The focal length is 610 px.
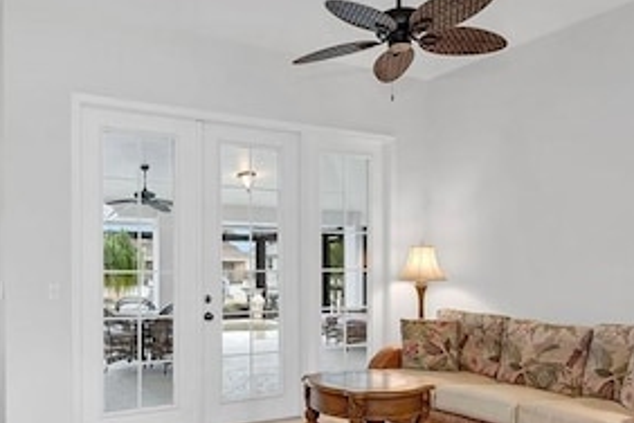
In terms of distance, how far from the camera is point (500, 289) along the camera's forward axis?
524cm

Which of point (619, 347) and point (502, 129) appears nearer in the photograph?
point (619, 347)

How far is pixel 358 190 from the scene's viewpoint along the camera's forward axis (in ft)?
18.4

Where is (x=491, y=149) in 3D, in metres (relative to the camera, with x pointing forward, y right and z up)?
(5.44, 1.42, 0.49)

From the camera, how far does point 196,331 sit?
4.57 metres

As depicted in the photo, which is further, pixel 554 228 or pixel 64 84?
pixel 554 228

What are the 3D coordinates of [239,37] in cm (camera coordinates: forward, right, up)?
(479, -62, 130)

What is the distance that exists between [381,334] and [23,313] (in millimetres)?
3036

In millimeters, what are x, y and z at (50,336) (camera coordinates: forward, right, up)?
(3903, -1809, -846)

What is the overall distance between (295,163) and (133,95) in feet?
4.76

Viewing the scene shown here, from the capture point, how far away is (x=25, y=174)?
390 cm

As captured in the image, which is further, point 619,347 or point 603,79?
point 603,79

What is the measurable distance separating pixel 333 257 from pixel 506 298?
145 cm

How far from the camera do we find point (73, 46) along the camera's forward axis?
13.6 feet

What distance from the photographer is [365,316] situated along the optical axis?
17.9 feet

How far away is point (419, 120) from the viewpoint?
5.93m

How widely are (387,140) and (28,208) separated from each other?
3.16 meters

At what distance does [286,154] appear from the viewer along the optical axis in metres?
5.14

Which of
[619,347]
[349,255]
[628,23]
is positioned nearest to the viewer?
[619,347]

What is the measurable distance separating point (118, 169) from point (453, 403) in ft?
9.24

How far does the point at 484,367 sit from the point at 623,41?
243 centimetres

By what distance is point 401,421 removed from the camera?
3.16 metres

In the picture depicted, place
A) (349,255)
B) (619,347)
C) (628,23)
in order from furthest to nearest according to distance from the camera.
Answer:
1. (349,255)
2. (628,23)
3. (619,347)
